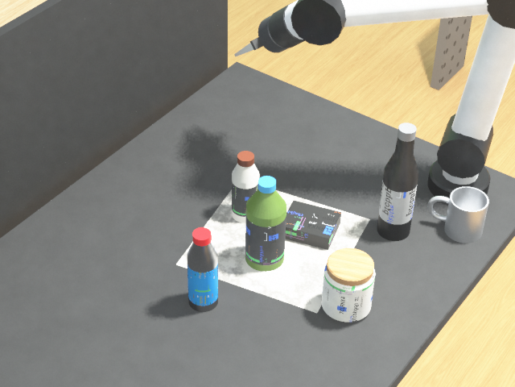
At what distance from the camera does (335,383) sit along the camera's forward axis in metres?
1.645

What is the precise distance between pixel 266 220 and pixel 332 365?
0.862ft

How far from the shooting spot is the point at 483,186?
6.432 feet

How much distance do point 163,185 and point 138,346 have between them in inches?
15.84

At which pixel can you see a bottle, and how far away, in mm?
(399, 188), 1814 mm

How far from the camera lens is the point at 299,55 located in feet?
12.483

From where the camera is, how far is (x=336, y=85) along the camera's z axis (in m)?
3.662

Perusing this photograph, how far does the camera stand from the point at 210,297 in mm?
1737

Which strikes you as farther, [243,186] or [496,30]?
[243,186]

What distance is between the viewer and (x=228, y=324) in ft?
5.690

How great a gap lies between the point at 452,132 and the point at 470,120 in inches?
2.02

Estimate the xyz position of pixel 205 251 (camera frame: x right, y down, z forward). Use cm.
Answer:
(-8.3, 9.3, 167.8)

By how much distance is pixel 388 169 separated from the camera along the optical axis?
71.41 inches

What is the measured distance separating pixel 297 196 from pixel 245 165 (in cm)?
17.5

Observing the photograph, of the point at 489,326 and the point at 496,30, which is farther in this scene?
the point at 489,326

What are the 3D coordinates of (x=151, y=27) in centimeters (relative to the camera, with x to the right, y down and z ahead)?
(-20.8, -32.5, 206.8)

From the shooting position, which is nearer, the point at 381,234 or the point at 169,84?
the point at 381,234

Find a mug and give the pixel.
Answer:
[463, 214]

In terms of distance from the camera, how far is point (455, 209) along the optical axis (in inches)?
73.20
